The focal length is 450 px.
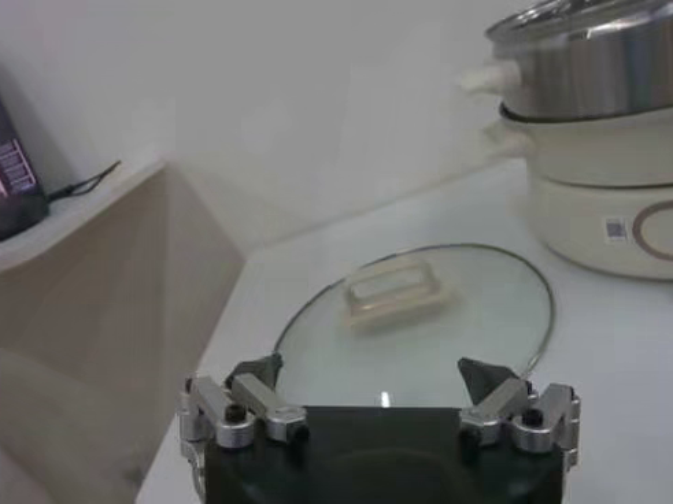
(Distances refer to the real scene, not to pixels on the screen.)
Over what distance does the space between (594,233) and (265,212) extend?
21.11 inches

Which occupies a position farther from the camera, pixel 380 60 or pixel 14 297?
pixel 14 297

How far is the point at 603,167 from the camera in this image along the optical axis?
0.33 m

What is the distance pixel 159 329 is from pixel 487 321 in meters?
0.70

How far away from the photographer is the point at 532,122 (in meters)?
0.36

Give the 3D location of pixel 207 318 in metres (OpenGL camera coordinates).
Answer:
(-0.249, -0.128, -0.881)

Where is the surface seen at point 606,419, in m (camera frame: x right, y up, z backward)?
(0.173, -0.107, -0.279)

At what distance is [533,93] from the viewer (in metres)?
0.35

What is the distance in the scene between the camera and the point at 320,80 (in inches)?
26.79

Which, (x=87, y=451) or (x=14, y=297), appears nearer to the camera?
(x=14, y=297)

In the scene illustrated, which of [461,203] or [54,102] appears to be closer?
[461,203]

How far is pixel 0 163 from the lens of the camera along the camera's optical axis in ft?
2.35

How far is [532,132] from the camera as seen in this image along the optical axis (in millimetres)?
370

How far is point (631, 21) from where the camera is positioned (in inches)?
10.56

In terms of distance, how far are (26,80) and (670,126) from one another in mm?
839

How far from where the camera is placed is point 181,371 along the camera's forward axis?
94.2 cm

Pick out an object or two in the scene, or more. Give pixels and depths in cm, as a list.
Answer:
- cover [414, 322]: 43.9 cm

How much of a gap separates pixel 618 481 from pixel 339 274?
15.73 inches
